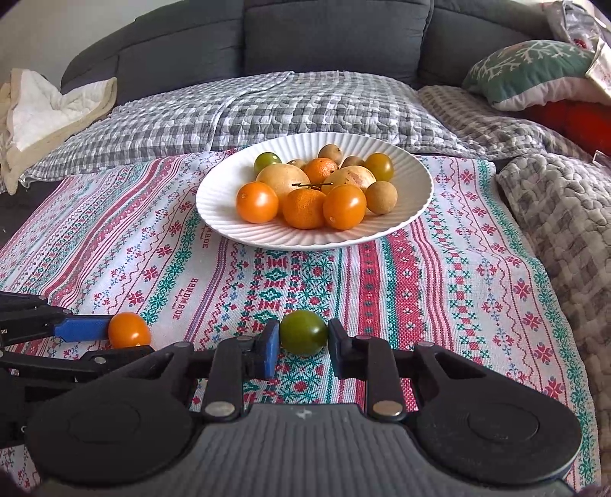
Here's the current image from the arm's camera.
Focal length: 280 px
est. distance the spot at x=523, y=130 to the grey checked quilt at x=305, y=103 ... 32.2 centimeters
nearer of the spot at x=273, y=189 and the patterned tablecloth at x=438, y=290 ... the patterned tablecloth at x=438, y=290
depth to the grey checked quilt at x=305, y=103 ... 38.2 centimeters
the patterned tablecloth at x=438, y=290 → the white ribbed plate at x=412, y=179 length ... 10.7 centimeters
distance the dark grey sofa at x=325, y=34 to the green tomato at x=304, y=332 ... 84.4 centimeters
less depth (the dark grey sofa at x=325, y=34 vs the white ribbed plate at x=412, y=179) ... the white ribbed plate
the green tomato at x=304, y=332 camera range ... 13.3 centimeters
